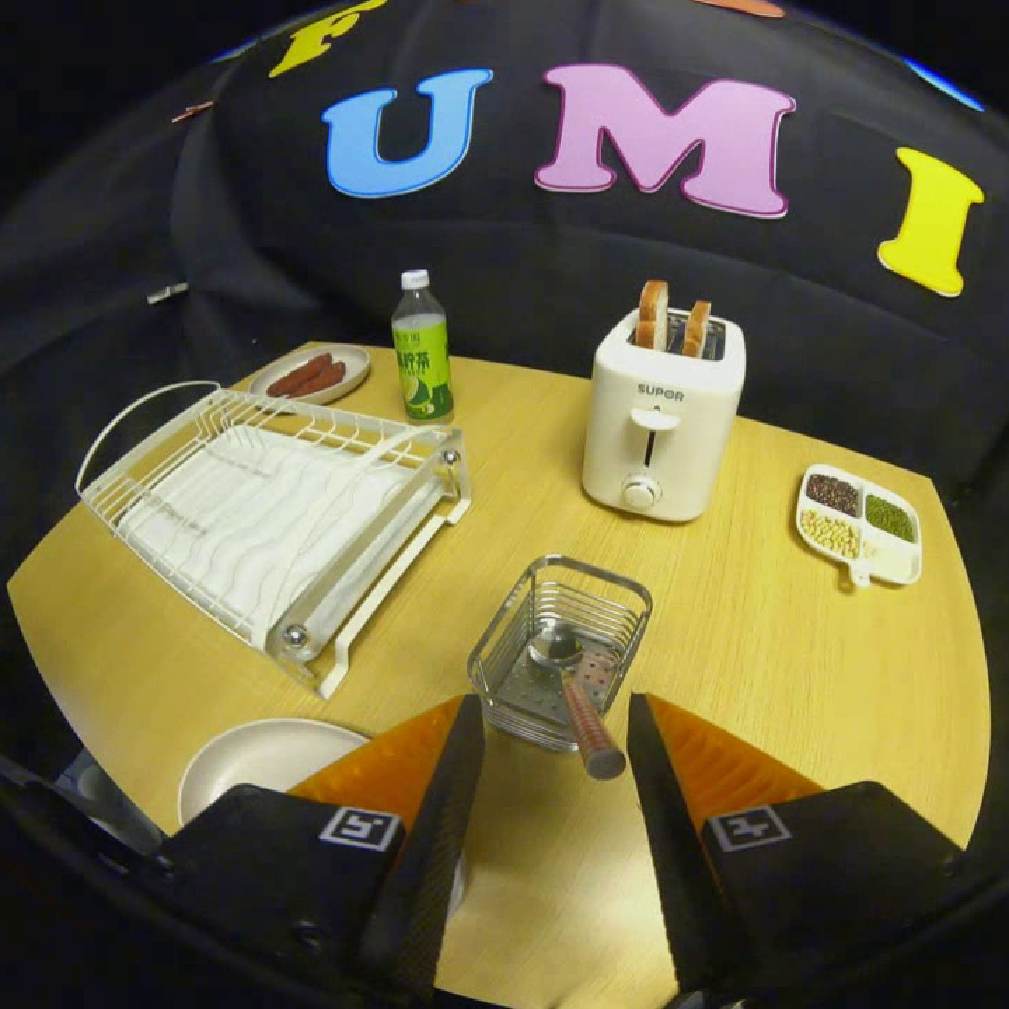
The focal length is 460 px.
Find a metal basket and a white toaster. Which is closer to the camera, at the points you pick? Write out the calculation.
Metal basket: at (571, 597), depth ≈ 27.6 cm
White toaster: at (663, 394), depth ≈ 31.2 cm
Depths: 27.6 < 31.2
Closer to the camera: metal basket
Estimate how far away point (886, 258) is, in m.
0.399
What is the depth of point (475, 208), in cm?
50.3
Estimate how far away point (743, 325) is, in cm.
55.1
